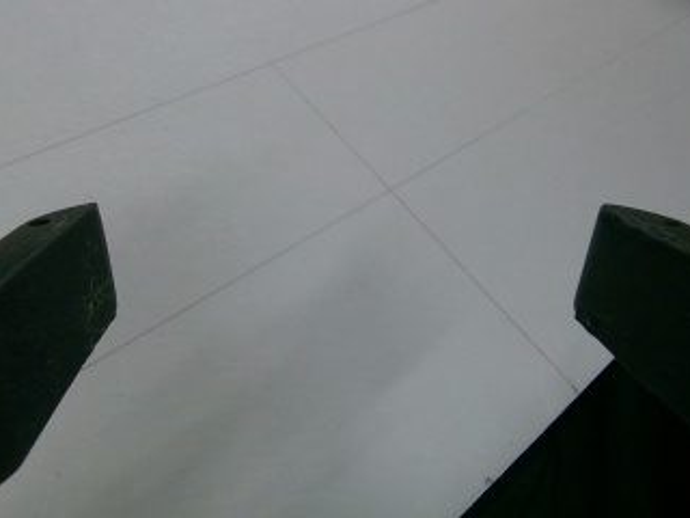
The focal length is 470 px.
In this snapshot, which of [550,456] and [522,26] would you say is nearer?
[550,456]

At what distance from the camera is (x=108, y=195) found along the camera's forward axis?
18.1 centimetres

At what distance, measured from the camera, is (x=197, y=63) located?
0.736 feet

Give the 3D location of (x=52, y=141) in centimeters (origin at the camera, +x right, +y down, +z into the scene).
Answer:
(-12.2, -4.9, 18.7)

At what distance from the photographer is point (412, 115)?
23.4 cm

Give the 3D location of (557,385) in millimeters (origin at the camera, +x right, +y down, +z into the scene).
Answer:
(78, 47, 178)

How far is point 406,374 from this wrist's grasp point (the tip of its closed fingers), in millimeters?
80

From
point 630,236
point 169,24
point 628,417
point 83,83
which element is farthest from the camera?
point 169,24

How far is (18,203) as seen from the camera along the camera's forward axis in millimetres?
171

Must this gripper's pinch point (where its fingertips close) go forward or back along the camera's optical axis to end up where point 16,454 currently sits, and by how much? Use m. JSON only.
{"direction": "back", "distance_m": 0.047}

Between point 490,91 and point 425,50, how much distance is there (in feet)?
0.14

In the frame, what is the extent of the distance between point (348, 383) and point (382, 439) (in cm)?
2.1

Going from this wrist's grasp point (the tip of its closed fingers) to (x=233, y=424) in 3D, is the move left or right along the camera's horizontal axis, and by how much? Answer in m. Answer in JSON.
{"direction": "left", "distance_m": 0.034}

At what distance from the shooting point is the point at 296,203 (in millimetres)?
195

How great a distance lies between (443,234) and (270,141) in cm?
8.6

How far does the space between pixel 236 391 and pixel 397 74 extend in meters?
0.18

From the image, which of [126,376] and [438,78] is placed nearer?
[126,376]

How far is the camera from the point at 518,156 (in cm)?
23.3

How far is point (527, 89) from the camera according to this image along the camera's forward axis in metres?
0.26

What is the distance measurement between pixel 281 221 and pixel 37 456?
4.51 inches

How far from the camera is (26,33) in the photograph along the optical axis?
213 mm

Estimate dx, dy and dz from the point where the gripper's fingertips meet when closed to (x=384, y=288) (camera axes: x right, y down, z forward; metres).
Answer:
(0.018, 0.016, 0.076)

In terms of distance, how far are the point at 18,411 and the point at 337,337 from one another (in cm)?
11.7

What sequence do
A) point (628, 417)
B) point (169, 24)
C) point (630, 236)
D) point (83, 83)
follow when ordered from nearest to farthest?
point (630, 236) → point (628, 417) → point (83, 83) → point (169, 24)

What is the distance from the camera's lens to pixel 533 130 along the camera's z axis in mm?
244

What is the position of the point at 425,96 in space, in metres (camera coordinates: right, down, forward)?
(0.041, -0.084, 0.243)
